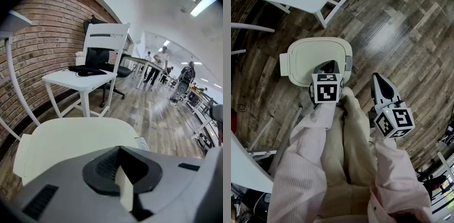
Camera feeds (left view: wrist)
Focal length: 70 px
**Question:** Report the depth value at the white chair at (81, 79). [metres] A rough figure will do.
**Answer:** about 0.27 metres

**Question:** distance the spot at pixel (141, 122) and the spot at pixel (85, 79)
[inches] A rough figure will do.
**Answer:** about 28 inches

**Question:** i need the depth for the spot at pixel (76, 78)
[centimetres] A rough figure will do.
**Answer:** about 28 centimetres

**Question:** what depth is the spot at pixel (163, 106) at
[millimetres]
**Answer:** about 1171 millimetres

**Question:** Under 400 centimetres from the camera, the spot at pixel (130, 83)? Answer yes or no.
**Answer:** yes

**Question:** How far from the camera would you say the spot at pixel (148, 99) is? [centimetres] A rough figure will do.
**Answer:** about 124 centimetres

